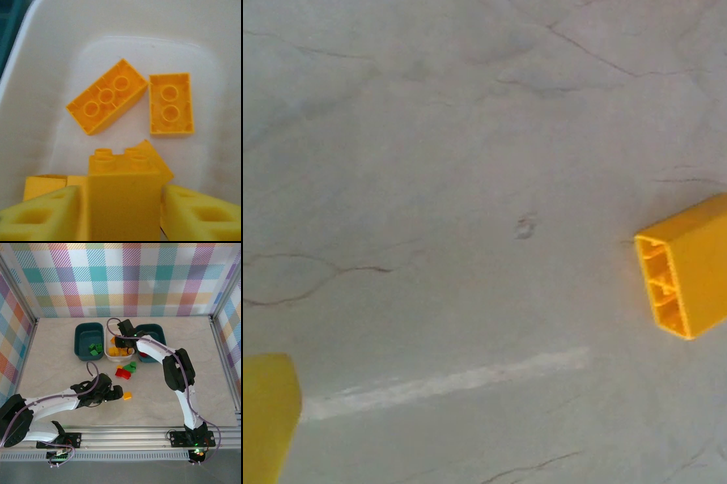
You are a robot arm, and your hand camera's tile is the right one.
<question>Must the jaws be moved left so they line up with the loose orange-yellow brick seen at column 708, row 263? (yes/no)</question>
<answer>no</answer>
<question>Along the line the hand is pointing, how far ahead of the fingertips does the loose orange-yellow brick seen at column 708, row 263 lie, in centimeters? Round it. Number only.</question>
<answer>6</answer>
